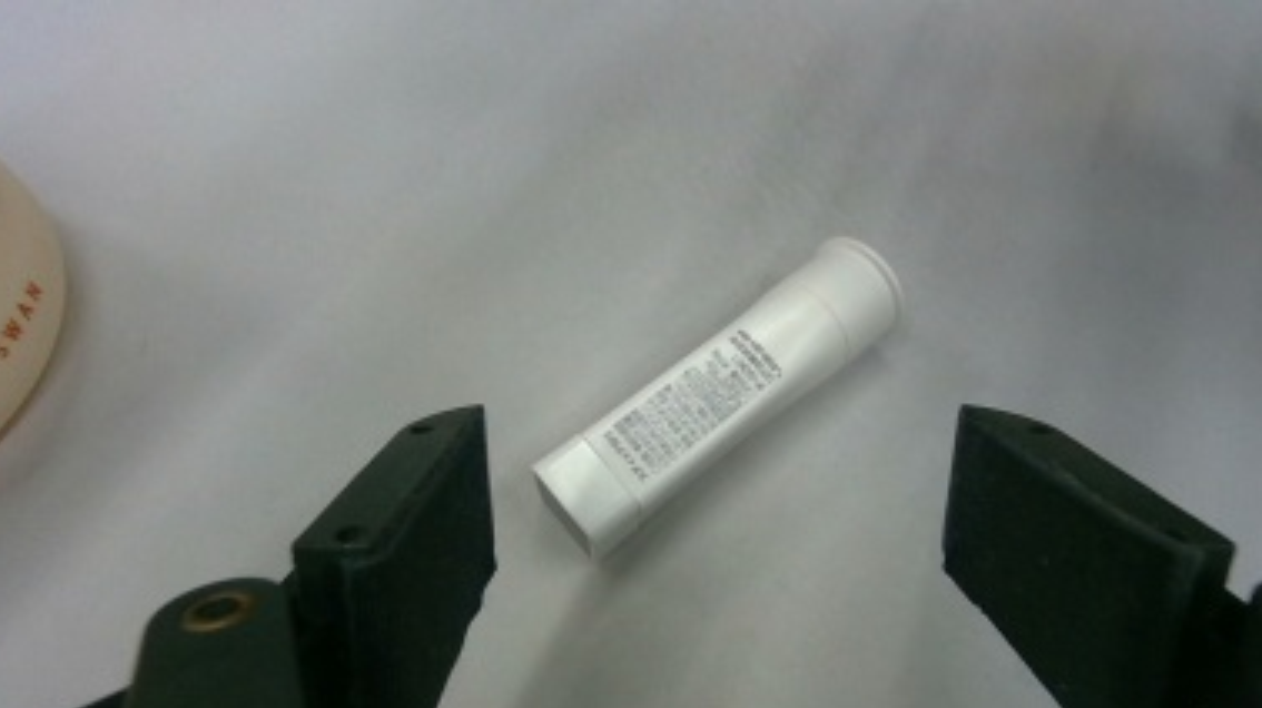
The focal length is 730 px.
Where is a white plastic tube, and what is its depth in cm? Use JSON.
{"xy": [619, 469], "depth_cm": 14.6}
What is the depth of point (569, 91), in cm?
22.1
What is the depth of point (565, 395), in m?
0.173
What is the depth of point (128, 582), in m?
0.146
